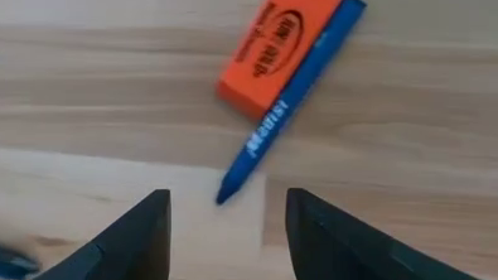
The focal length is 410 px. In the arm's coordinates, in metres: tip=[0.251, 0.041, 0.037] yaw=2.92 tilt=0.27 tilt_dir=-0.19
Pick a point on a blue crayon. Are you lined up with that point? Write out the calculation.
Blue crayon: at (290, 97)
Spot straight below the gripper: (255, 147)
Offset right in the picture: about 0.010 m
Offset up in the picture: about 0.020 m
Picture right, in the arm's axes = (cos(yaw), sin(yaw)) = (cos(2.92), sin(2.92)) = (-0.976, 0.220)
Picture up, in the arm's axes = (-sin(yaw), cos(yaw)) = (-0.220, -0.976)
Move = offset right * picture right + offset up * picture up = 0.010 * (-0.976, 0.220) + 0.020 * (-0.220, -0.976) = (-0.014, -0.017) m
Target = tip + move = (0.251, 0.041) + (-0.014, -0.017) = (0.237, 0.024) m
Distance to move = sqrt((-0.014)^2 + (-0.017)^2) = 0.022 m
Lined up (within 0.02 m)? 0.022 >= 0.02, so no
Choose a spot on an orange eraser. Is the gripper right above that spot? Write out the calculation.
Orange eraser: at (279, 38)
Spot straight below the gripper: (255, 147)
Offset right in the picture: about 0.006 m
Offset up in the picture: about 0.039 m
Picture right, in the arm's axes = (cos(yaw), sin(yaw)) = (cos(2.92), sin(2.92)) = (-0.976, 0.220)
Picture up, in the arm's axes = (-sin(yaw), cos(yaw)) = (-0.220, -0.976)
Move = offset right * picture right + offset up * picture up = 0.006 * (-0.976, 0.220) + 0.039 * (-0.220, -0.976) = (-0.014, -0.037) m
Target = tip + move = (0.251, 0.041) + (-0.014, -0.037) = (0.237, 0.004) m
Distance to move = sqrt((-0.014)^2 + (-0.037)^2) = 0.040 m
Lined up (within 0.02 m)? 0.040 >= 0.02, so no
